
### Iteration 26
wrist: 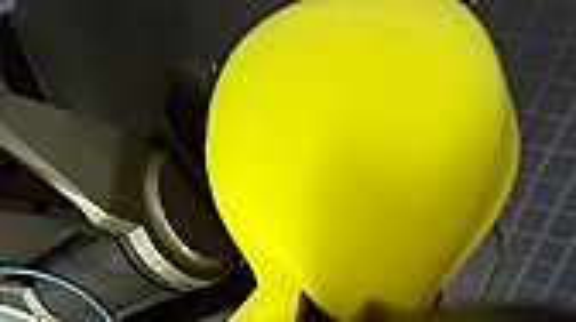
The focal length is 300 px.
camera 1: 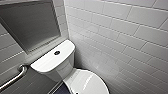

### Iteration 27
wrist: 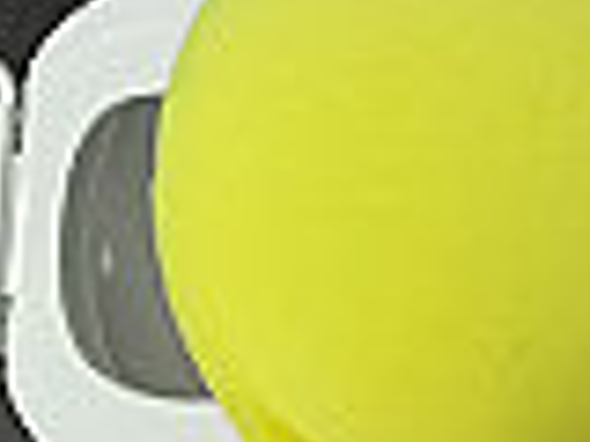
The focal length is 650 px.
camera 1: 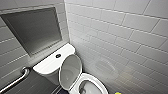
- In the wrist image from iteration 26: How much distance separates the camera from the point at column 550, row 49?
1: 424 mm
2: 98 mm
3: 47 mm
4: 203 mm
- 1
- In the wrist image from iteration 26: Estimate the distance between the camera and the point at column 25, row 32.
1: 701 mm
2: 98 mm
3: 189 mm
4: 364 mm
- 4
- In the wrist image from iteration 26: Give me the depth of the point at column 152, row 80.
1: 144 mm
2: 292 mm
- 2
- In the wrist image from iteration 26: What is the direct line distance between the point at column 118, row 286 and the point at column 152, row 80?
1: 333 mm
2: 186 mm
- 2
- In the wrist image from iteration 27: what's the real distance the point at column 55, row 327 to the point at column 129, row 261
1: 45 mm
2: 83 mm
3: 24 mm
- 2
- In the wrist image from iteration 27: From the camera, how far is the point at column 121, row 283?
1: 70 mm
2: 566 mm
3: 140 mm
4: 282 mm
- 2
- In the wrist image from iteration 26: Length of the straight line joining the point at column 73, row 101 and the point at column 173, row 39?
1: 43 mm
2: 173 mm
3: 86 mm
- 2
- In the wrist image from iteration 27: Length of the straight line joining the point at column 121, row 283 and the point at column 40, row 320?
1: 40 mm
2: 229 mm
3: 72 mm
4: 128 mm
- 3
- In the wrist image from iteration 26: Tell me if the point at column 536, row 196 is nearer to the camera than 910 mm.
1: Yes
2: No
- 1
